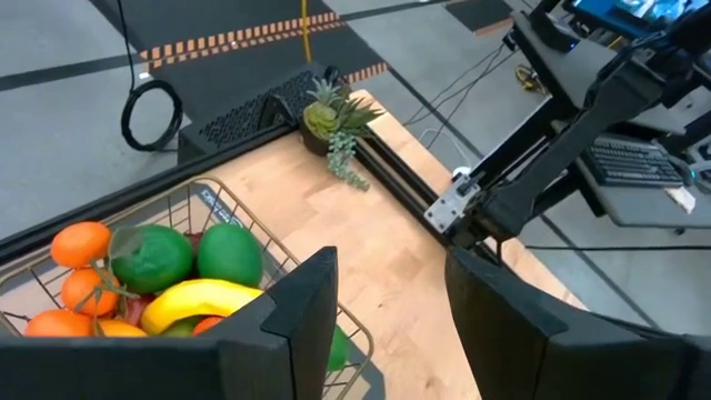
> Are the camera and the surface at (500,167) separated by more than 62 centimeters?
yes
> farther from camera: the surface at (272,86) or the surface at (288,320)?
Seen from the camera, of the surface at (272,86) and the surface at (288,320) the further one is the surface at (272,86).
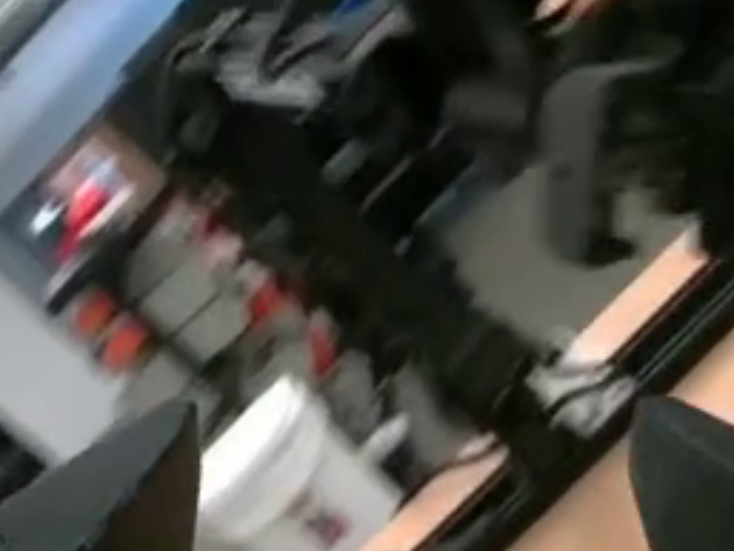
> Are the camera and the surface at (121,67) separated by more than 780 centimeters?
no
> farther from camera: the surface at (215,401) or the surface at (469,246)?
Seen from the camera, of the surface at (215,401) and the surface at (469,246) the further one is the surface at (469,246).
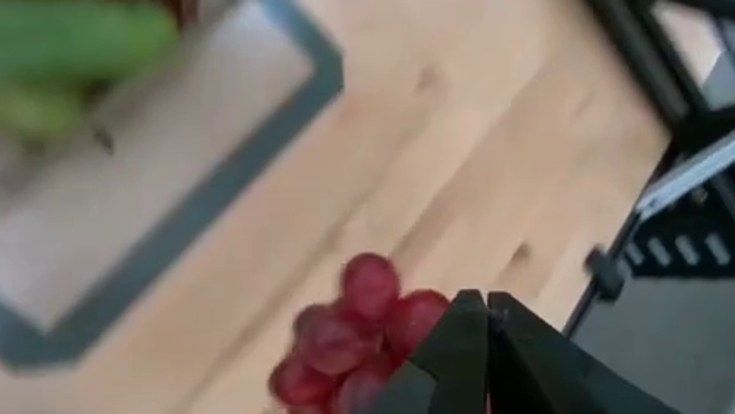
> Are the camera and the surface at (35,14) separated by more than 10 centimeters?
yes
> farther from camera: the surface at (111,40) or the surface at (163,413)?
Seen from the camera, of the surface at (111,40) and the surface at (163,413) the further one is the surface at (163,413).
